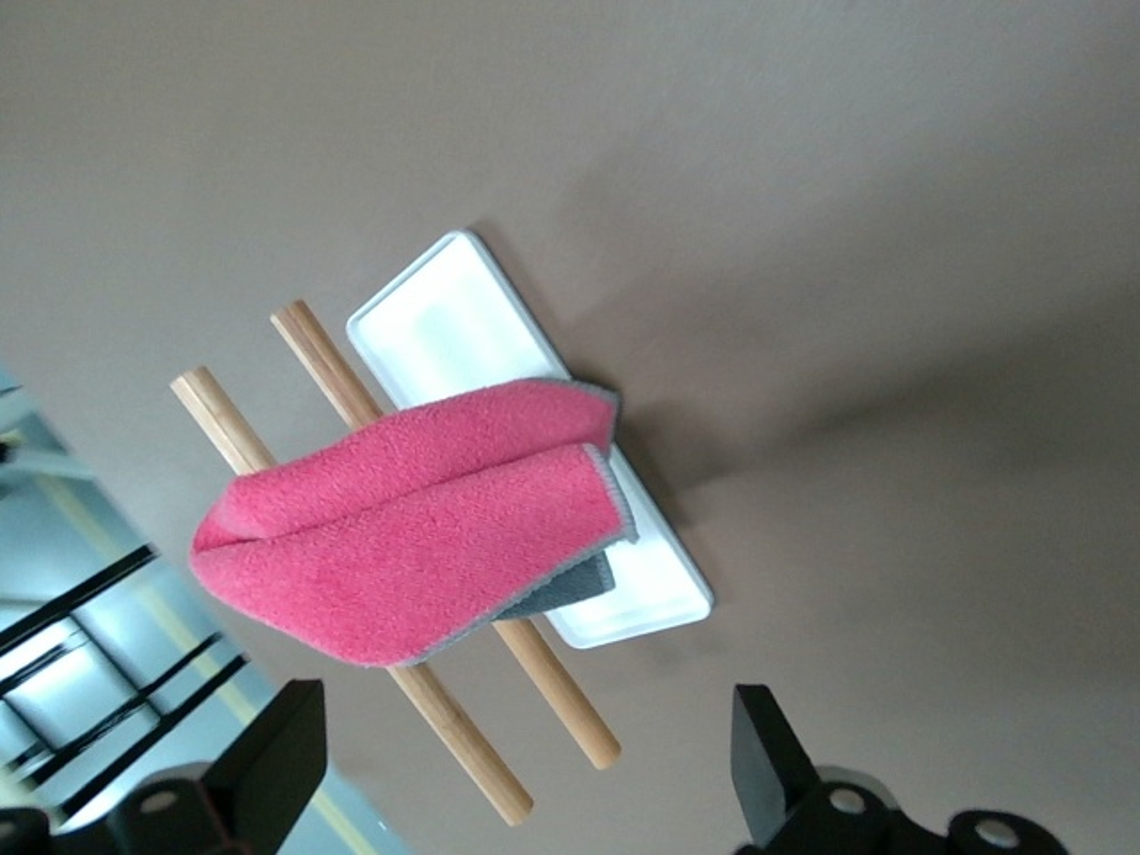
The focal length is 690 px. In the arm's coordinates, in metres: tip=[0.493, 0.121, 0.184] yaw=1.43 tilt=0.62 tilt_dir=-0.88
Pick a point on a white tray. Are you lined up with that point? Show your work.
White tray: at (449, 330)
Spot straight below the gripper: (729, 381)
Gap right in the image ≈ -0.147 m
Gap up in the image ≈ 0.002 m
Image right, in the arm's axes = (cos(yaw), sin(yaw)) = (cos(1.43), sin(1.43)) = (0.140, 0.990)
Image up, in the arm's axes = (-sin(yaw), cos(yaw)) = (-0.990, 0.140)
Move = gap right × image right + gap up × image up = -0.147 × (0.140, 0.990) + 0.002 × (-0.990, 0.140) = (-0.023, -0.145) m
Goal = tip + move = (0.493, 0.121) + (-0.023, -0.145) = (0.470, -0.024) m
Distance to move = √((-0.023)² + (-0.145)²) = 0.147 m
Lined up (within 0.02 m)? 0.147 ≥ 0.02, so no
